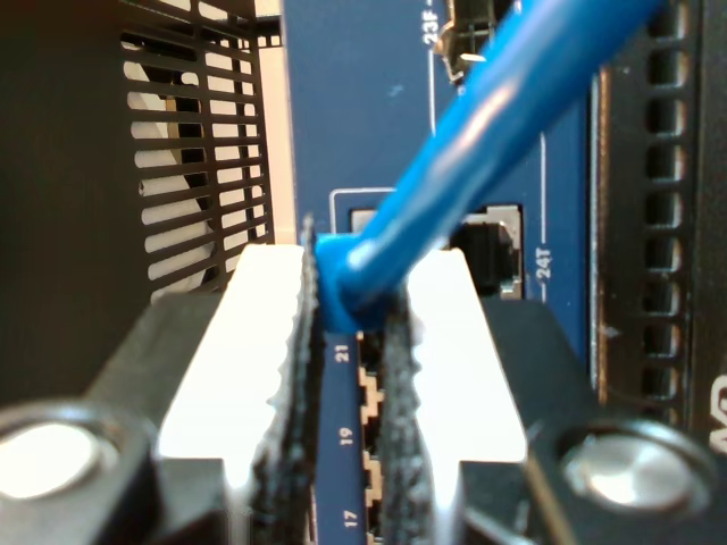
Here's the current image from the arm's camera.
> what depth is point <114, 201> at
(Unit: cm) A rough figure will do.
32 cm
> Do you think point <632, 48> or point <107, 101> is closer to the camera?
Point <632, 48>
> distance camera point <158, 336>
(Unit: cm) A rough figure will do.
8 cm
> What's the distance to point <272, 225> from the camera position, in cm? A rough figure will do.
53 cm
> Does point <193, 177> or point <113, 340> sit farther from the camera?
Point <193, 177>
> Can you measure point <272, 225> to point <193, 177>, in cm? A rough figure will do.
13 cm
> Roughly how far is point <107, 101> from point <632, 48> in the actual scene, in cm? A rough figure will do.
29 cm
